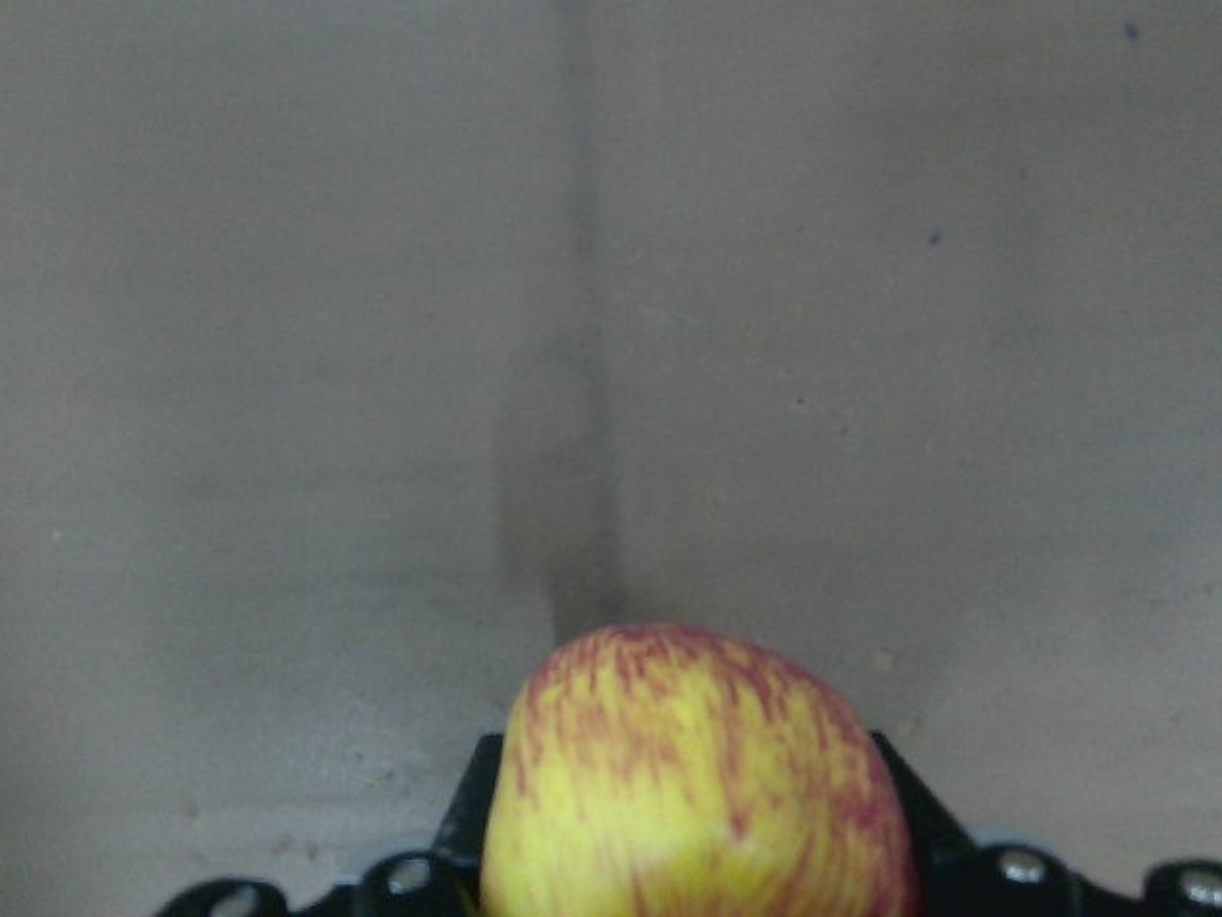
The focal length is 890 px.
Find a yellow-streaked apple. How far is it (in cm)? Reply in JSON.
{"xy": [684, 774], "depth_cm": 10.6}
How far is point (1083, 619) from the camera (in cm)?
15.8
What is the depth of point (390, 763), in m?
0.17
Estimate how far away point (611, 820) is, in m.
0.10
